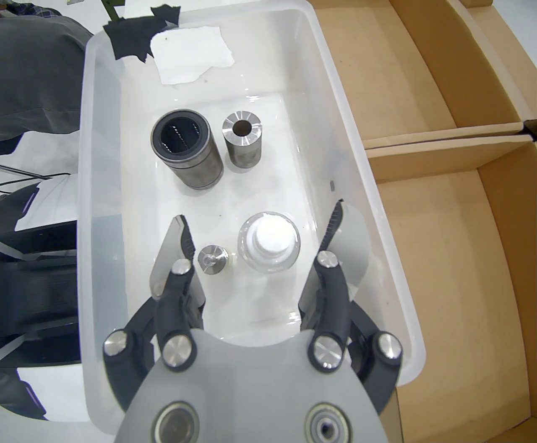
Can you tell whether the steel bushing at (x=243, y=140) is broader than 60 mm? Return a boolean.
false
Length of the steel bushing at (x=243, y=140) (millimetres)?
60 mm
How far would I have to move to get from the steel bushing at (x=243, y=140) to the dark cylindrical bearing at (x=186, y=152) in a straight line (millimetres)?
53 mm
